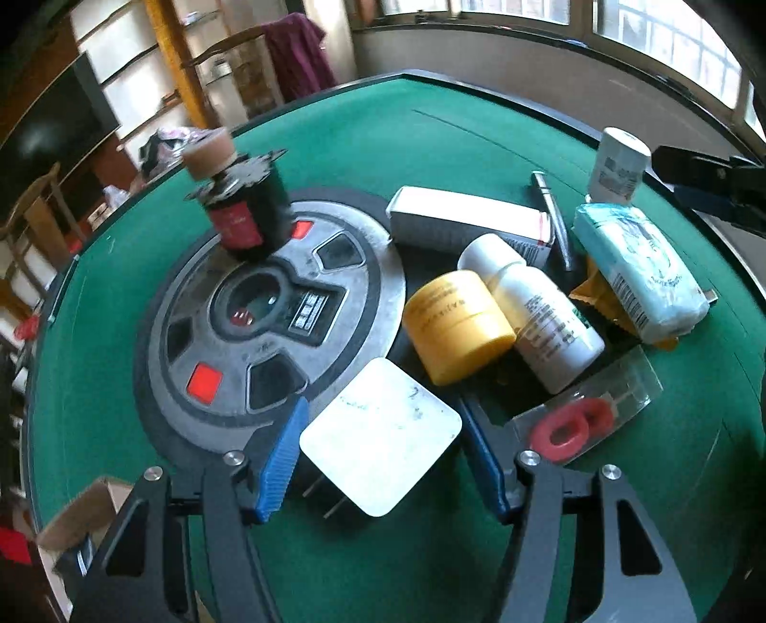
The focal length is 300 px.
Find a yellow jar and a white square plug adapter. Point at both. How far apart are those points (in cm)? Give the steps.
Yellow jar: at (457, 326), depth ≈ 10.6 cm
White square plug adapter: at (381, 443), depth ≈ 9.6 cm
Difference across the image ≈ 4.9 cm
Depth difference = 10.6 − 9.6 = 1.0 cm
Distance = √(difference across the image² + depth difference²) = √(4.9² + 1.0²) = 5.0 cm
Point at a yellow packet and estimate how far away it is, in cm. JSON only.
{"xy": [596, 292], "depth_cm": 11.1}
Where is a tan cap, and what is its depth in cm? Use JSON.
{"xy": [210, 155], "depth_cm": 13.0}
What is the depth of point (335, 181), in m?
0.236
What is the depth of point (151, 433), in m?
0.136
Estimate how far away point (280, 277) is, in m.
0.181
